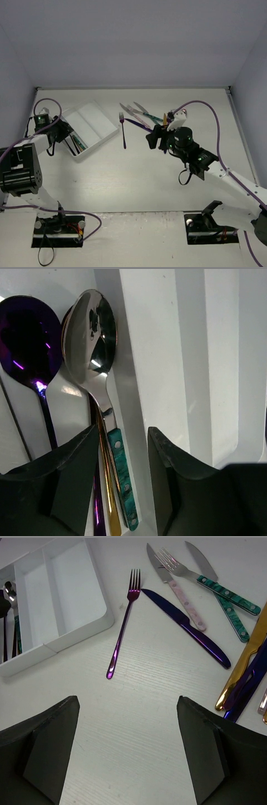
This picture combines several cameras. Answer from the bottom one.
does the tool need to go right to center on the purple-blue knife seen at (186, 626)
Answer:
yes
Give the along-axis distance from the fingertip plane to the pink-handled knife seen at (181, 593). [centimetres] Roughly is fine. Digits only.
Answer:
26
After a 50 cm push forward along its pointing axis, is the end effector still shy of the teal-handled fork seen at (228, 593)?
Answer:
no
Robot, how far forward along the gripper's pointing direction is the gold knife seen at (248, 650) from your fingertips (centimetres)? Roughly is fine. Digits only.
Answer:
14
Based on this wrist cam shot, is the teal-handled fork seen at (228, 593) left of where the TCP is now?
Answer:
no
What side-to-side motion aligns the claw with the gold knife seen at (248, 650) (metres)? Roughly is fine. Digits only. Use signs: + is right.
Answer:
+0.17
